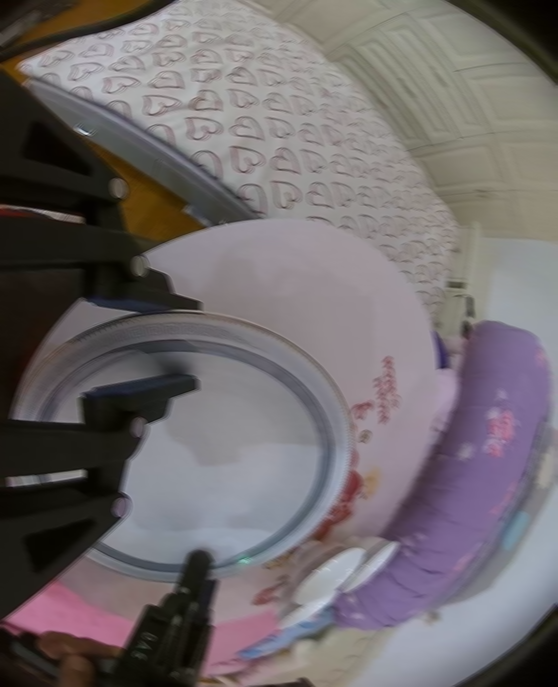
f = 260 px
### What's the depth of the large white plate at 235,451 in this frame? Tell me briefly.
Roughly 15.5 cm from the viewpoint.

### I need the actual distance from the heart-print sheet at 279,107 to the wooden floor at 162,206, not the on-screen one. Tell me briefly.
About 55.3 cm.

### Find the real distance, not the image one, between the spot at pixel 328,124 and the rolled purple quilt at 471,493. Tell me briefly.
Straight line: 127.4 cm.

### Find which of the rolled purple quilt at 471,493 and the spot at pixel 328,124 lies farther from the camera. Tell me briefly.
The spot at pixel 328,124, by depth.

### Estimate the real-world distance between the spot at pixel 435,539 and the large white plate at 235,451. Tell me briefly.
It's about 75.7 cm.

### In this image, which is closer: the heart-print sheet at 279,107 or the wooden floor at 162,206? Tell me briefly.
I'd say the heart-print sheet.

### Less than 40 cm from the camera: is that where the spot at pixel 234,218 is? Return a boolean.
false

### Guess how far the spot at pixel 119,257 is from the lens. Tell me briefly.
About 6.7 cm.

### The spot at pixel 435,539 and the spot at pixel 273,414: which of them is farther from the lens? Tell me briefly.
the spot at pixel 435,539

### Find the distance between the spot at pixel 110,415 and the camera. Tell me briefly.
6.9 cm, roughly.

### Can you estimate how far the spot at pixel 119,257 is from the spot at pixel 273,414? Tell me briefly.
Somewhere around 10.9 cm.

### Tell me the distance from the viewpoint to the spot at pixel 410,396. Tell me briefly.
It's roughly 40.2 cm from the lens.

